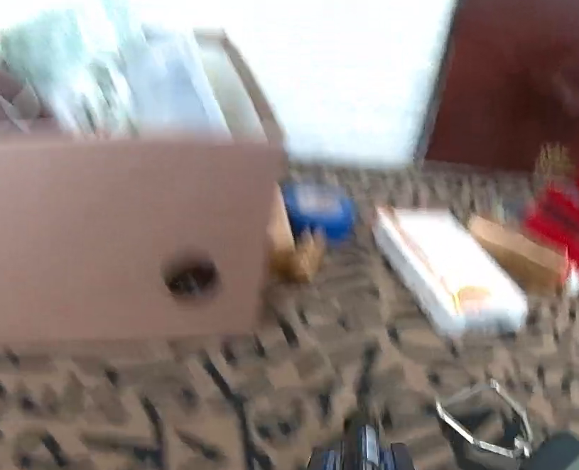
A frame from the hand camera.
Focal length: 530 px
**farther from camera: the point at (441, 352) or the point at (106, 359)? Use a full sentence.**
Given the point at (441, 352) and the point at (106, 359), the farther one from the lens is the point at (441, 352).

**The point at (258, 407) or the point at (307, 296): which one is farther away from the camera? Use a full sentence.**
Checking the point at (258, 407) against the point at (307, 296), the farther from the camera turns out to be the point at (307, 296).

**Depth comparison between the point at (419, 380) and the point at (244, 447): which is farther? Use a full sentence.**
Measured from the camera, the farther of the point at (419, 380) and the point at (244, 447) is the point at (419, 380).

**How far away does the point at (5, 49) sit from the point where this was shot? [centimetres] Use a full sentence.**
The point at (5, 49) sits 27.8 cm from the camera.

**Find the real distance, not the image one, between the point at (106, 359) and the point at (258, 407). [centimetres] Use a full sentence.**
A straight line from the point at (106, 359) to the point at (258, 407) would be 8.4 cm long.

